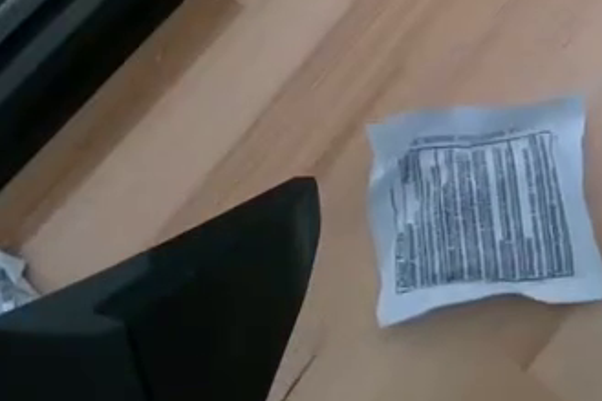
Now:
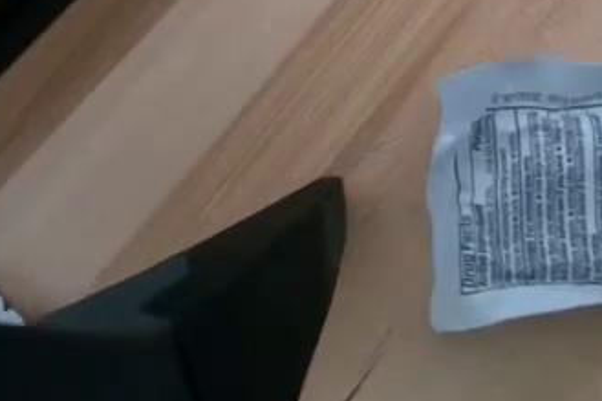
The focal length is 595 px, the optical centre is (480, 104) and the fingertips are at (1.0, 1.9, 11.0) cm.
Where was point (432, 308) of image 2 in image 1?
[378, 304]
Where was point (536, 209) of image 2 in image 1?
[454, 224]
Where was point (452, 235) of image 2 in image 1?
[391, 248]
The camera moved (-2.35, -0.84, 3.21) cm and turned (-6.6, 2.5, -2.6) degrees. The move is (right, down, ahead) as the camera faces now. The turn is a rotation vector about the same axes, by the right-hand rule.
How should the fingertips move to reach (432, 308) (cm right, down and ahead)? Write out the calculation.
Same point in image 1: (378, 304)
Lens distortion: small
Without the rotation = (378, 304) rotated by (6.6, -2.5, 2.6) degrees = (347, 226)
Disparity in x = 347 - 432 = -85 px
Pixels from centre = 347 - 480 = -133 px
Depth = (focal length * move right - pixels from centre * move ahead) / disparity = (595 * (-2.35) - (-133) * 3.21) / (-85) = (-1398.25 - (-426.93)) / (-85) = -971.32 / (-85) = 11.4 cm
Right of the camera = (x - centre x) * depth / focal length = (432 - 480) * 11.4 / 595 = -0.9 cm
Down from the camera = (y - centre y) * depth / focal length = (308 - 104) * 11.4 / 595 = 3.9 cm
From the fingertips = (right, down, depth) - fingertips = (-0.9, 3.9, 11.4) - (1.0, 1.9, 11.0) = (-1.9, 2.0, 0.4) cm
Between the fingers? no
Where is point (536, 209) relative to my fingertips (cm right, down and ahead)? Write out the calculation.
Same point in image 1: (454, 224)
Lens distortion: small
Without the rotation = (454, 224) rotated by (6.6, -2.5, 2.6) degrees = (425, 152)
Disparity in x = 425 - 536 = -111 px
Pixels from centre = 425 - 480 = -55 px
Depth = (focal length * move right - pixels from centre * move ahead) / disparity = (595 * (-2.35) - (-55) * 3.21) / (-111) = (-1398.25 - (-176.55)) / (-111) = -1221.7 / (-111) = 11.0 cm
Right of the camera = (x - centre x) * depth / focal length = (536 - 480) * 11.0 / 595 = 1.0 cm
Down from the camera = (y - centre y) * depth / focal length = (209 - 104) * 11.0 / 595 = 1.9 cm
From the fingertips = (right, down, depth) - fingertips = (1.0, 1.9, 11.0) - (1.0, 1.9, 11.0) = (0.0, 0.0, 0.0) cm
Between the fingers? yes
